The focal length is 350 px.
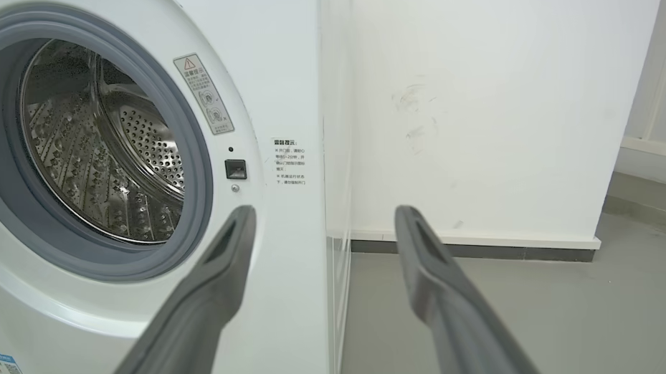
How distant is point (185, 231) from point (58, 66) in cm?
50.9

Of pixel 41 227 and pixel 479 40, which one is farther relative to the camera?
pixel 479 40

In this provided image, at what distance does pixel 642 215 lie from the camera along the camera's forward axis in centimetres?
119.9

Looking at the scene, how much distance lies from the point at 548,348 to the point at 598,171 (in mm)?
482

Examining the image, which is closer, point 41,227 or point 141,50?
point 141,50

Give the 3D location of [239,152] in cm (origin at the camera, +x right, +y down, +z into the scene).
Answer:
(-9.9, -3.7, 37.5)

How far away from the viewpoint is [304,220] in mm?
377

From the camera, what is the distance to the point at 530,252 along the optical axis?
1023 mm

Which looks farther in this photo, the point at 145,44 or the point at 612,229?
the point at 612,229

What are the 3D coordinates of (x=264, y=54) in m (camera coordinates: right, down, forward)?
(-0.061, -0.118, 0.316)

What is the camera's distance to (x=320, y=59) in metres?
0.315

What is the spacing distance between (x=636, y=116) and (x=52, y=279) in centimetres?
171.9

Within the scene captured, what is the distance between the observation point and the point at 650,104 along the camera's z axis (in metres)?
1.246

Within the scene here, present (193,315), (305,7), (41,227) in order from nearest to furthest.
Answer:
(193,315) → (305,7) → (41,227)

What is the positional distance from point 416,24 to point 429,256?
2.854 ft

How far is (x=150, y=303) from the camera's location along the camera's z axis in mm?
482

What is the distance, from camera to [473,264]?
1031mm

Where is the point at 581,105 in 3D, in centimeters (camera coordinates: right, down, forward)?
(60.1, -19.7, 87.1)

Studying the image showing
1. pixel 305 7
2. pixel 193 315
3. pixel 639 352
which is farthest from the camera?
pixel 639 352

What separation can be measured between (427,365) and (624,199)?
1026 millimetres

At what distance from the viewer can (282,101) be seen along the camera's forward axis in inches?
12.98

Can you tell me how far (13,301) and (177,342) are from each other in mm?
625

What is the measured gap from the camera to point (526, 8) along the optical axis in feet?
2.651
